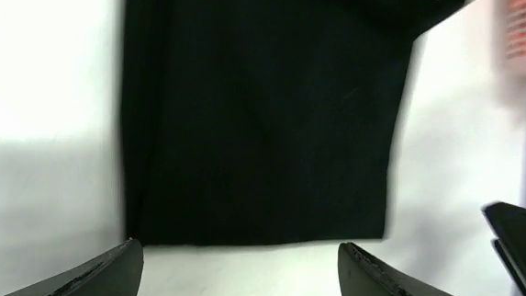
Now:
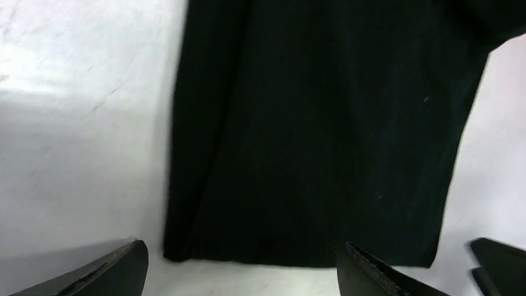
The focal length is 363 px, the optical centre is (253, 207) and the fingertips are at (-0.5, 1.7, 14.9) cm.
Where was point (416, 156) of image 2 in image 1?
[348, 143]
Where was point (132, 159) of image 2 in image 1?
[90, 174]
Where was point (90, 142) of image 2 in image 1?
[53, 163]
